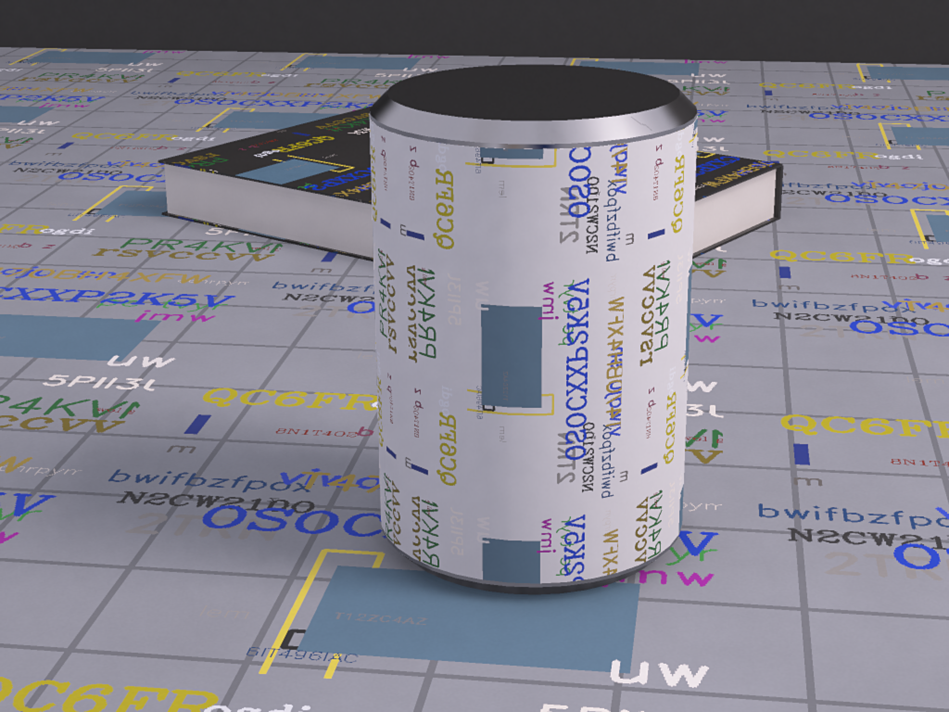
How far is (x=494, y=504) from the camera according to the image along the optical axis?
14.92 inches

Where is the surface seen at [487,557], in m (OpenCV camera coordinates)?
(0.003, 0.046, 0.384)

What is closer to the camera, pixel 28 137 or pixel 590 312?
pixel 590 312

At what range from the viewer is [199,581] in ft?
1.30

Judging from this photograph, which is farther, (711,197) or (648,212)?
(711,197)

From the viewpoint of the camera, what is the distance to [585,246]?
0.36 m

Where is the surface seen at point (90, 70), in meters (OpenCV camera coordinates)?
(-0.231, -0.171, 1.020)

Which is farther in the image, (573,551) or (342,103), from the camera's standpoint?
(342,103)

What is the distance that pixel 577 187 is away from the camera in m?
0.35

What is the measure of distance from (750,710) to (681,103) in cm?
13.1

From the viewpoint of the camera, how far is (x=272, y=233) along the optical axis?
67.2 cm

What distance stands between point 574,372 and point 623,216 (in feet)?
0.12

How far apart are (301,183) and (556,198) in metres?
0.32

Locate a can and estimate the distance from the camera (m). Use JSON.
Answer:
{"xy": [532, 321], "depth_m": 0.363}

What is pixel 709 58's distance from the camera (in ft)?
3.41

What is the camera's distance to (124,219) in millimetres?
701

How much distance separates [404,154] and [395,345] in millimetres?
45

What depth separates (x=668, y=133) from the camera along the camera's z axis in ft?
1.19
